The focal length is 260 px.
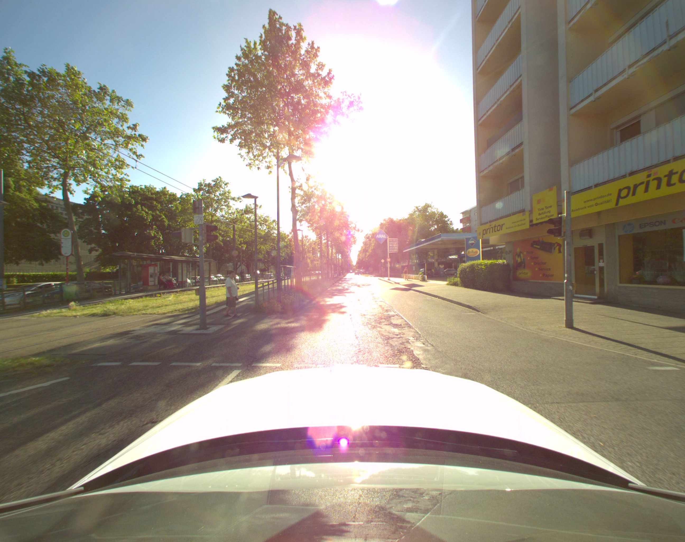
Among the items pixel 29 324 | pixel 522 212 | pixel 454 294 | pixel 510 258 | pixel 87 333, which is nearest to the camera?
pixel 87 333

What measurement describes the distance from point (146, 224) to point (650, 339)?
4172 centimetres

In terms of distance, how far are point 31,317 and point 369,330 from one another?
12295mm

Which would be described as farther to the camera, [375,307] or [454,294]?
[454,294]

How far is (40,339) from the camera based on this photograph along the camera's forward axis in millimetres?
5883

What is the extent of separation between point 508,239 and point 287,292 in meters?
12.7

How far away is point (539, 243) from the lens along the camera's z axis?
41.8 feet

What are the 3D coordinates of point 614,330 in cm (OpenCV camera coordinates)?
(640, 144, 615)

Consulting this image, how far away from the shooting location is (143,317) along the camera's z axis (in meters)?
8.65

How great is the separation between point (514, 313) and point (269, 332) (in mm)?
7910

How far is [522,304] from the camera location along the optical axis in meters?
9.64

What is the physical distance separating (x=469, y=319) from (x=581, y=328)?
8.49ft

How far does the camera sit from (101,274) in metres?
50.7

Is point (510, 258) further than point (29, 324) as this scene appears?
Yes

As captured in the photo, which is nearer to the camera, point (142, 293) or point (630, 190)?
point (630, 190)

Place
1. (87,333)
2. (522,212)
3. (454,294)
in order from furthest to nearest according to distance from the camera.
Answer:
(454,294), (522,212), (87,333)

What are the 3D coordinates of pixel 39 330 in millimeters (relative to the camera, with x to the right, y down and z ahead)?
(-8348, 1640, 6948)

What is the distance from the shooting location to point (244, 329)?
6701 millimetres

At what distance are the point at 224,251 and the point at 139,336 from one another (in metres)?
52.1

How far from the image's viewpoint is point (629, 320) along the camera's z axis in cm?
689

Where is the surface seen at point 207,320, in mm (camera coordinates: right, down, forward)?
(-4300, 1536, 7899)

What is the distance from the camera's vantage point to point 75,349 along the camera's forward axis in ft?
16.6

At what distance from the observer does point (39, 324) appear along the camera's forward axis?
25.6 feet
